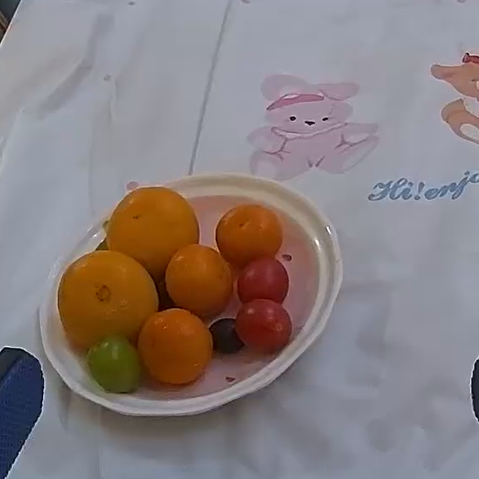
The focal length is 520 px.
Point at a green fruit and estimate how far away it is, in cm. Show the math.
Location: (114, 364)
Edges: (99, 342), (132, 391)
Apparent span = sqrt((132 - 99)^2 + (391 - 342)^2) = 59 px
Real span ≈ 3.2 cm
Distance = focal length * real span / apparent span = 520 * 3.2 / 59 = 28.2 cm
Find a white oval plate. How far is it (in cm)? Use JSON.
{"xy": [320, 233], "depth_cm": 33.3}
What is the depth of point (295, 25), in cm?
56.8
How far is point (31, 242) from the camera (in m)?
0.380
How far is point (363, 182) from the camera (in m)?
0.376
